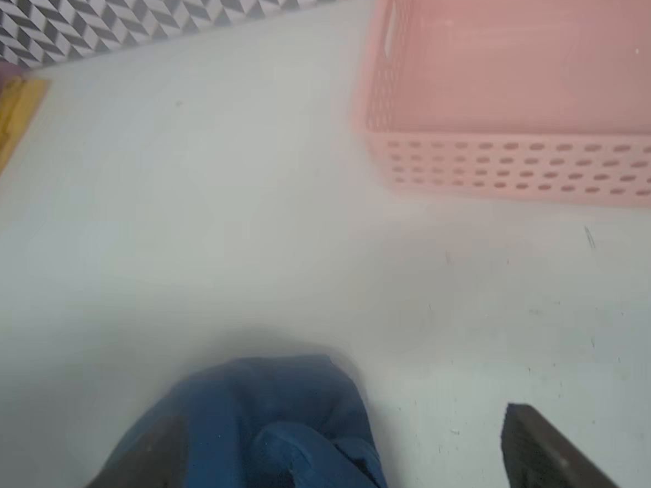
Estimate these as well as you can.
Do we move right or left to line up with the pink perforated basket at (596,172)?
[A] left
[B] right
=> B
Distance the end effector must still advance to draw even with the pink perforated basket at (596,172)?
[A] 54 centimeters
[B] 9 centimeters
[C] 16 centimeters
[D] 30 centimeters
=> C
